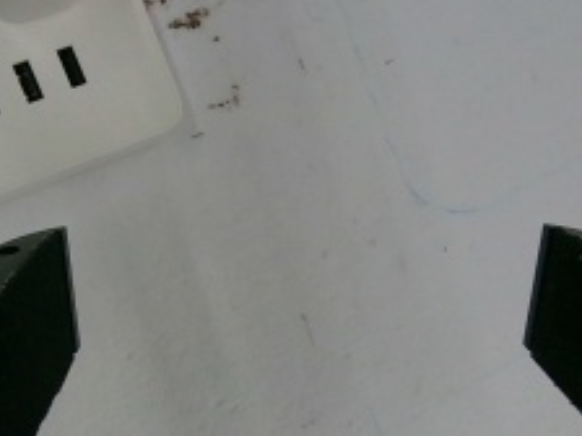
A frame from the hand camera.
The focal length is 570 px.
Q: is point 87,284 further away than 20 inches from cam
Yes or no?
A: No.
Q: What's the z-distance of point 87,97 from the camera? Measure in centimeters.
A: 17.2
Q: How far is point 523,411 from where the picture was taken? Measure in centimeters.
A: 26.5
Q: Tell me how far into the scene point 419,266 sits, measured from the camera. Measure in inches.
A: 9.7
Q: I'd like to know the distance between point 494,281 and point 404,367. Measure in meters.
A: 0.057
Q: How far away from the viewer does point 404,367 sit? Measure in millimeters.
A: 244
